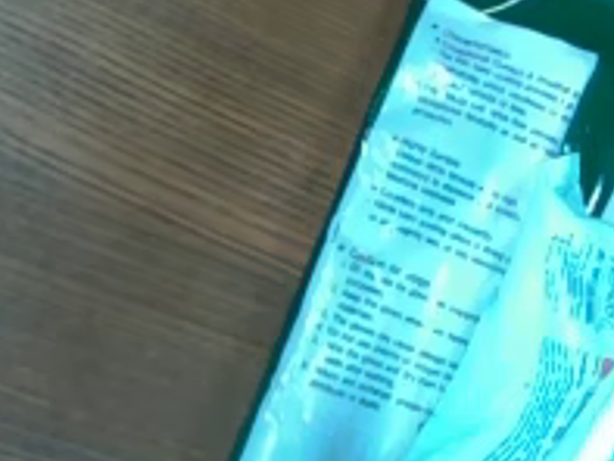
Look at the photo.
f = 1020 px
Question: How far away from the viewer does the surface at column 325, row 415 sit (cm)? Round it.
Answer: 27 cm

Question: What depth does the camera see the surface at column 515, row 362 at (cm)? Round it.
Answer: 25 cm

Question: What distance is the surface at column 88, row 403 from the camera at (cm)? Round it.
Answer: 29 cm

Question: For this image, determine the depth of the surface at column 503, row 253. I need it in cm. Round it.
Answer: 28 cm

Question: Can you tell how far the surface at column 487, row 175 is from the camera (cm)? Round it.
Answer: 28 cm

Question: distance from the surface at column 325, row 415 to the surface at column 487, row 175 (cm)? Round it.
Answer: 8 cm

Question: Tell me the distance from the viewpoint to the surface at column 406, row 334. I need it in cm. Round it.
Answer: 28 cm

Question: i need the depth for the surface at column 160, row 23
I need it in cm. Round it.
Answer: 29 cm

